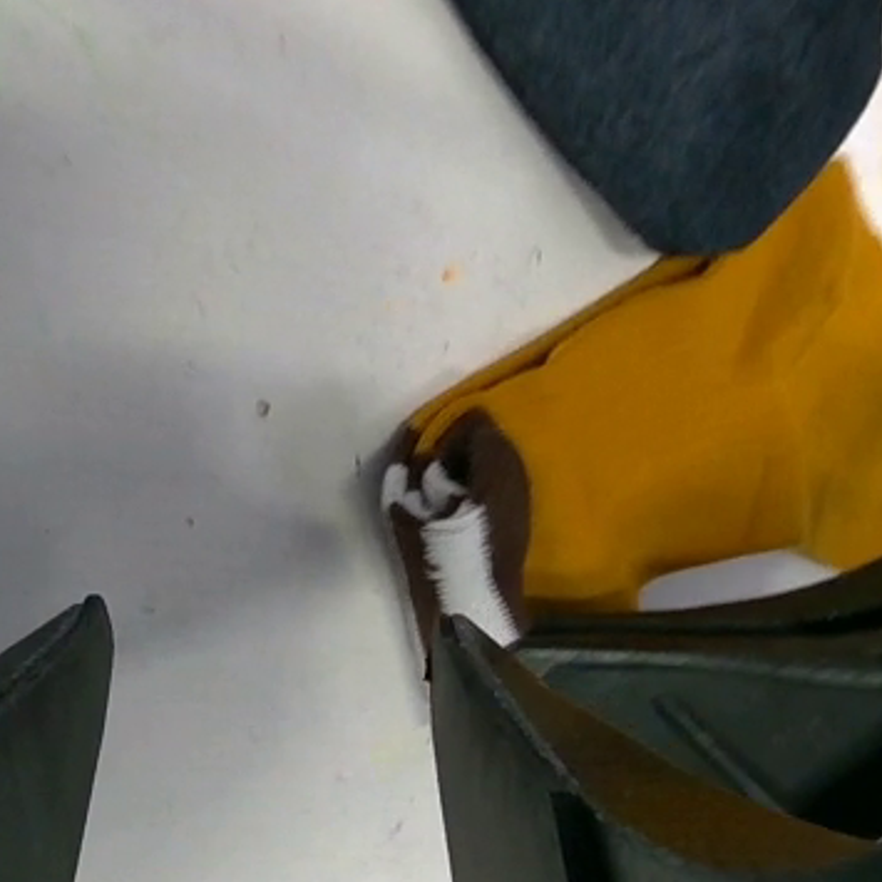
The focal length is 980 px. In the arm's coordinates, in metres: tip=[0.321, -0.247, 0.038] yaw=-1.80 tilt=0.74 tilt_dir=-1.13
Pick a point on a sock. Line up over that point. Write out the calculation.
Sock: pixel (754, 398)
Spot straight below the gripper: (180, 559)
Gap right in the picture ≈ 0.146 m
Gap up in the picture ≈ 0.007 m
Picture right, in the arm's axes = (cos(yaw), sin(yaw)) = (cos(-1.80), sin(-1.80)) = (-0.227, -0.974)
Picture up, in the arm's axes = (-sin(yaw), cos(yaw)) = (0.974, -0.227)
Move = gap right × picture right + gap up × picture up = 0.146 × (-0.227, -0.974) + 0.007 × (0.974, -0.227) = (-0.026, -0.144) m
New position = tip + move = (0.321, -0.247) + (-0.026, -0.144) = (0.295, -0.391) m
Distance to move = √((-0.026)² + (-0.144)²) = 0.146 m
Lined up to begin with (within 0.02 m)? 0.146 ≥ 0.02, so no
